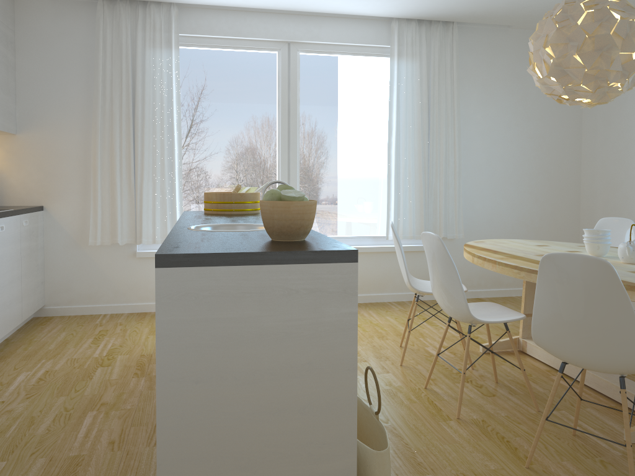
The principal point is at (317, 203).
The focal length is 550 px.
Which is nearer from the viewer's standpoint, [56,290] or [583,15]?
[583,15]

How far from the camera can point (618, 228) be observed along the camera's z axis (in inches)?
162

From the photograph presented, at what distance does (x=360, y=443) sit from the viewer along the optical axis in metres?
1.78

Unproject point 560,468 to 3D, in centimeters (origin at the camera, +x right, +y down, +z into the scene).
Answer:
(99, 107, 223)

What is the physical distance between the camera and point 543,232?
5.65 m

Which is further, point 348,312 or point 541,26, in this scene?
point 541,26

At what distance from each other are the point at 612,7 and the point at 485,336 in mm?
2412

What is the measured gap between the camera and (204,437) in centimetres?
161

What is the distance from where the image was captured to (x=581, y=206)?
18.8ft

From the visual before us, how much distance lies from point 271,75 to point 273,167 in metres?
0.85

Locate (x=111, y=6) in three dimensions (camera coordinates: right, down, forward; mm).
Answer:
(-1760, -1686, 4698)

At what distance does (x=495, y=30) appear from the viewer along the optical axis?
546cm

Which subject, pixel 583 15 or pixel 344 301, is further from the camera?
pixel 583 15

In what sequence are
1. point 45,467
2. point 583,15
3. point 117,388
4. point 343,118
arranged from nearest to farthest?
point 45,467
point 583,15
point 117,388
point 343,118

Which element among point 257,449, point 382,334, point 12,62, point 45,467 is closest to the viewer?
point 257,449

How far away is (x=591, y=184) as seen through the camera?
18.3 feet

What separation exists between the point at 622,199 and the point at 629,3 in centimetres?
276

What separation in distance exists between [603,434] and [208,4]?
13.9 feet

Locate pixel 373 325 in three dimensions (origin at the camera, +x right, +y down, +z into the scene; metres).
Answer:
(0.45, 0.99, 4.44)

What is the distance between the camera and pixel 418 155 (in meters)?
5.24

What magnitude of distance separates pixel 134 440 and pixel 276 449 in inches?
43.4

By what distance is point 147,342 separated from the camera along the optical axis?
3953mm

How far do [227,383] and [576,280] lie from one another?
129 cm
